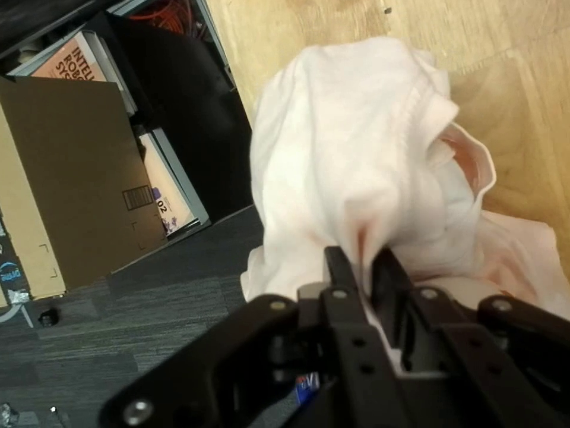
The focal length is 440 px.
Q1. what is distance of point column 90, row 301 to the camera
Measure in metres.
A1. approximately 1.75 m

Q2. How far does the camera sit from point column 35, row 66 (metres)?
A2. approximately 1.37 m

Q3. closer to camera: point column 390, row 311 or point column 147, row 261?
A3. point column 390, row 311

